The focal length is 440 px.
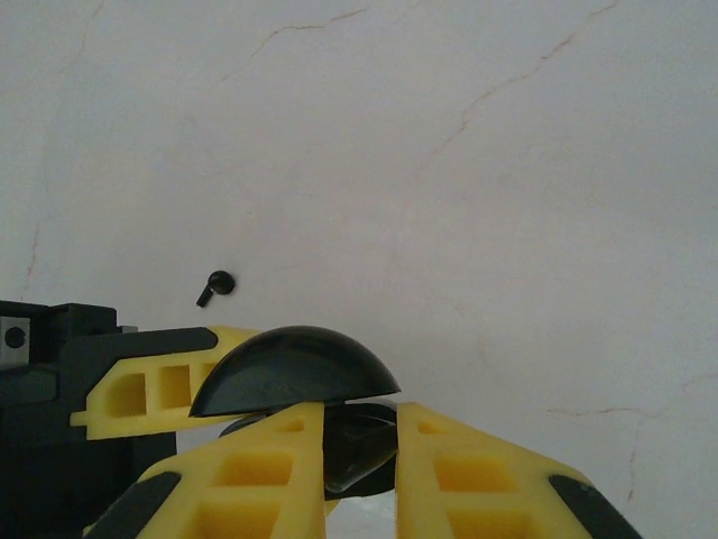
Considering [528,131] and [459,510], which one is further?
[528,131]

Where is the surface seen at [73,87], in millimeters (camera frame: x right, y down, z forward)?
(-258, -166, 397)

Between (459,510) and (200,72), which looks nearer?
(459,510)

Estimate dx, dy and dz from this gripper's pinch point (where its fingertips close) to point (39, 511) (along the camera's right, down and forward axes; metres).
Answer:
(-0.086, 0.031, 0.023)

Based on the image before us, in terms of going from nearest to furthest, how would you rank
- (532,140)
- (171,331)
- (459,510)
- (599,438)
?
1. (459,510)
2. (171,331)
3. (599,438)
4. (532,140)

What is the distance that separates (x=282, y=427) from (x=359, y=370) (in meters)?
0.02

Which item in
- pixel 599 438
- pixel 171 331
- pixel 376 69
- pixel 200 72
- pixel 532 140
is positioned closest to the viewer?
pixel 171 331

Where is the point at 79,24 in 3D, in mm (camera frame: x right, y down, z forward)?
(-259, -229, 408)

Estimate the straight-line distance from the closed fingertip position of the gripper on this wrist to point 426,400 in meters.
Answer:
0.14

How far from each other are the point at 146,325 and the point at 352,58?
9.08 inches

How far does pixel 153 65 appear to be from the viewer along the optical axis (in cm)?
35.4

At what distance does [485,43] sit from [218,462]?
24.8 cm

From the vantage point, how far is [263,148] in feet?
0.96

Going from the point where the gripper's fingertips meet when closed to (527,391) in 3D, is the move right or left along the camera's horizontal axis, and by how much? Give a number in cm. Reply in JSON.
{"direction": "right", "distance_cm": 7.9}

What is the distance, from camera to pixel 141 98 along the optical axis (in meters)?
0.35

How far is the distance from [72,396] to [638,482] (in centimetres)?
21.2

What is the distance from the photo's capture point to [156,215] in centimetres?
32.7

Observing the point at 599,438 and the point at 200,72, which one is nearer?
the point at 599,438

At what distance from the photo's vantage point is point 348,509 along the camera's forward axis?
23.4 cm

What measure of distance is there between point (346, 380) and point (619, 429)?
0.16m

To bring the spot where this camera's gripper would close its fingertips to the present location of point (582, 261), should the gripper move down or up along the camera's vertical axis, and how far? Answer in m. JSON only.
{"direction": "up", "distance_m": 0.038}

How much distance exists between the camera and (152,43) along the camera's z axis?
35.9cm

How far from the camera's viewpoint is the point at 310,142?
27.8 centimetres

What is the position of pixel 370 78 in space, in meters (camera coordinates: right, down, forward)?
(0.008, -0.116, 0.267)

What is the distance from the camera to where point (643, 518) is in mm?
181

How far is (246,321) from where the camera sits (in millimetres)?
279

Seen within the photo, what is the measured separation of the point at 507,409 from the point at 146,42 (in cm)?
38.6
